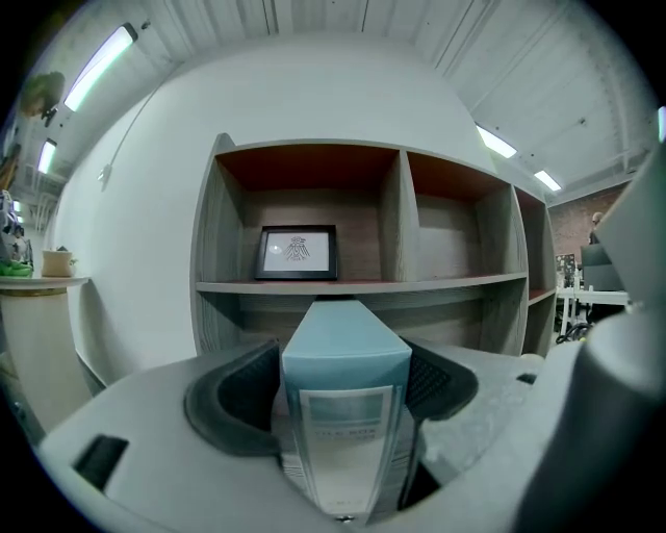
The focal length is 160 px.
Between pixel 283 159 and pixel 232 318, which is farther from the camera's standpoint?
pixel 232 318

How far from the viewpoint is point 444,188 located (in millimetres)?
298

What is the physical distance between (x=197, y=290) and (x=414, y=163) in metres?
0.397

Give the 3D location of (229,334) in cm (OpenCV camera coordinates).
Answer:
(-19.0, 12.8, 23.8)

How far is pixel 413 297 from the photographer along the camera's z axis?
0.310m

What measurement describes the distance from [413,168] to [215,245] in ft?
1.196

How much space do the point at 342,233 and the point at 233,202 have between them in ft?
0.745

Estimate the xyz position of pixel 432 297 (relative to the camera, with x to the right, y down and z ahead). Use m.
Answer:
(0.217, 0.074, 0.313)

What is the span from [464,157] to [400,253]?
1.615 ft

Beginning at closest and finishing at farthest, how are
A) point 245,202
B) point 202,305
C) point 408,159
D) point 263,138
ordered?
point 202,305
point 408,159
point 245,202
point 263,138

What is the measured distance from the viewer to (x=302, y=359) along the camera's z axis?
0.062 m

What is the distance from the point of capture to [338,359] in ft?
0.204

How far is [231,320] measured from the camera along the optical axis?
25.1 centimetres

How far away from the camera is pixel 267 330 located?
28.7cm

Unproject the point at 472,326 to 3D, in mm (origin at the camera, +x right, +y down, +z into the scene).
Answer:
(362, 164, 317)

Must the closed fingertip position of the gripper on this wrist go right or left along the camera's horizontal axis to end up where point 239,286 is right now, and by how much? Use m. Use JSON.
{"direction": "left", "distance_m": 0.126}

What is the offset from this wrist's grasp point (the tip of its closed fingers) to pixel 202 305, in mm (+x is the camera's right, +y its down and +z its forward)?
(-197, 6, 72)

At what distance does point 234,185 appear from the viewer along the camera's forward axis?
25.6cm

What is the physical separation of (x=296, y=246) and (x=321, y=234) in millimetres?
54

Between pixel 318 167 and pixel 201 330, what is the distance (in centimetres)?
32.0

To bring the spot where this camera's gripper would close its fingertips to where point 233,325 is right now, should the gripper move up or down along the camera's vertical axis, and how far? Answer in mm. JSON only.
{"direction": "down", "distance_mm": 62}

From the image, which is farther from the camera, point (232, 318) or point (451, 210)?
point (451, 210)

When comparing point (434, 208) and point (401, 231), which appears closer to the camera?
point (401, 231)

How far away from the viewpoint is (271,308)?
29.0cm

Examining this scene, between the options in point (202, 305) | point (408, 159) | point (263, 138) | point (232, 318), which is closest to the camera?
point (202, 305)

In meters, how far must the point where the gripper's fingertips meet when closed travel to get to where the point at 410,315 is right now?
0.256

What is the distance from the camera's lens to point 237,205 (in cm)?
27.5
